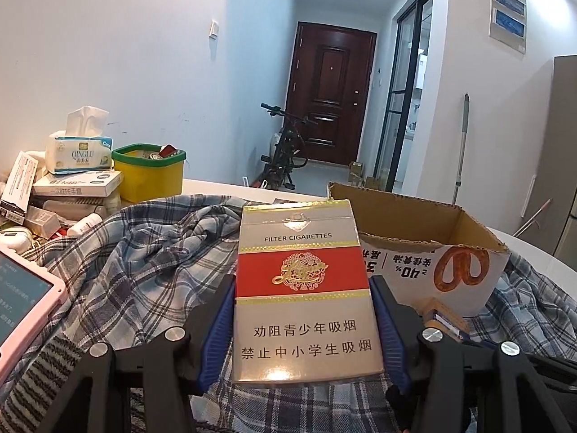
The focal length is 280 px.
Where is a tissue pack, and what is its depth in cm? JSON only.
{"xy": [90, 147], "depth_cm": 38.0}
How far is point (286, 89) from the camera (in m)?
3.77
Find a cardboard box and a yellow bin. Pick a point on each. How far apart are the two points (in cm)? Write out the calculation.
Cardboard box: pixel (304, 320), depth ≈ 9.8 cm
Yellow bin: pixel (147, 178), depth ≈ 41.1 cm
Gap across the image ≈ 27.8 cm
Depth gap = 41.1 − 9.8 = 31.3 cm
Distance = √(gap across the image² + depth gap²) = √(27.8² + 31.3²) = 41.9 cm
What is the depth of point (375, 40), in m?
3.49
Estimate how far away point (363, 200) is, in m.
0.36
